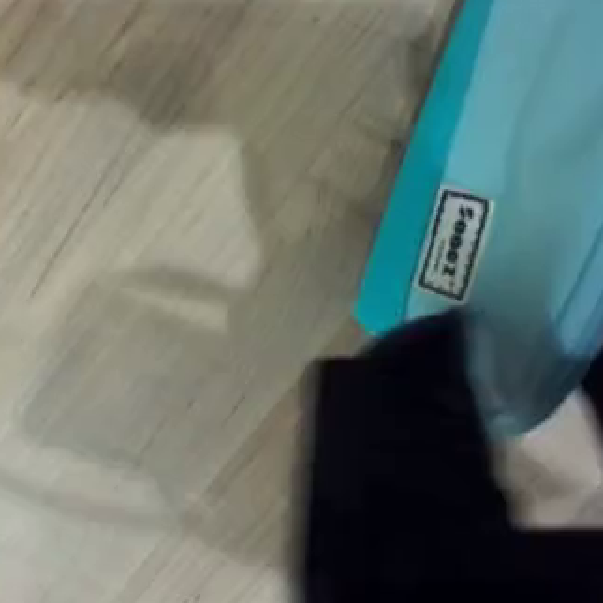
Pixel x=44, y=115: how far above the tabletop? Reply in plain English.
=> Its height is 0.0 cm.
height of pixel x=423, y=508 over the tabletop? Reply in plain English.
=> Its height is 15.5 cm.
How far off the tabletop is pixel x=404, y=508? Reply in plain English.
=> Its height is 15.3 cm.
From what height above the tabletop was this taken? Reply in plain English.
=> It's 24.1 cm up.
